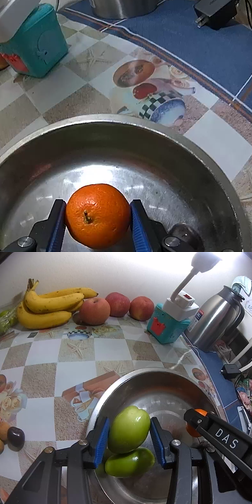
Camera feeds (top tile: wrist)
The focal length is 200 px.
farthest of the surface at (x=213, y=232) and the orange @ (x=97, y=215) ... The surface at (x=213, y=232)
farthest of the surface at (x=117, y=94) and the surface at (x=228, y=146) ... The surface at (x=117, y=94)
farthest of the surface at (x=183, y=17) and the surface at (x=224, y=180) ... The surface at (x=183, y=17)
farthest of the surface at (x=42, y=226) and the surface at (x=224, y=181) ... The surface at (x=224, y=181)
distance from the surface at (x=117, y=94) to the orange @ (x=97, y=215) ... 14.0 cm
